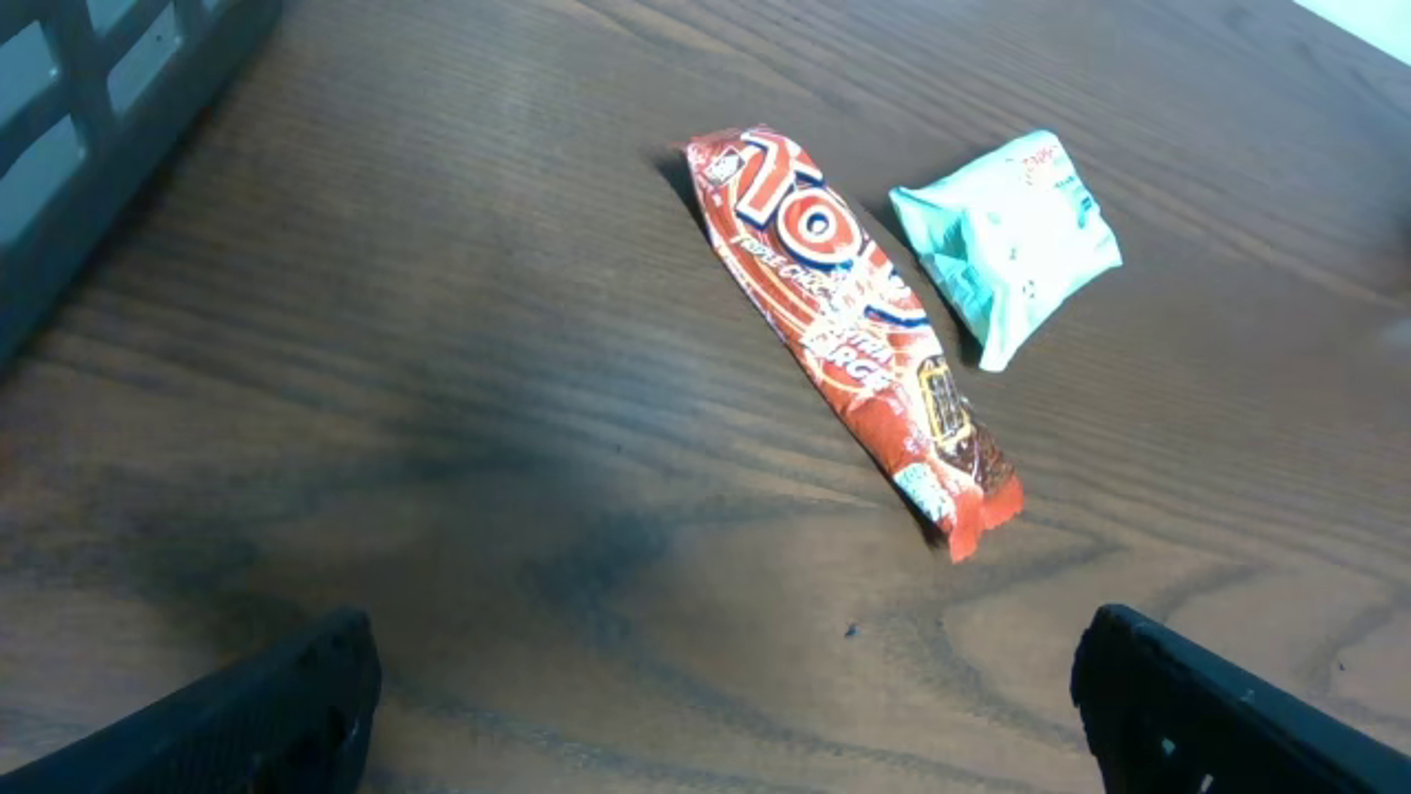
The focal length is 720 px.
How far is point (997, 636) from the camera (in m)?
0.235
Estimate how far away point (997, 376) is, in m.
0.283
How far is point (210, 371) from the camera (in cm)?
17.3
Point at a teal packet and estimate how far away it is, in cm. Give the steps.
Pixel: (1010, 241)
Endpoints: (970, 166), (1054, 310)
Apparent span = √((1054 - 970)² + (310 - 166)²) = 167 px
Physical span ≈ 6.8 cm
Depth = focal length · physical span / apparent span = 720 · 6.8 / 167 = 29.3 cm
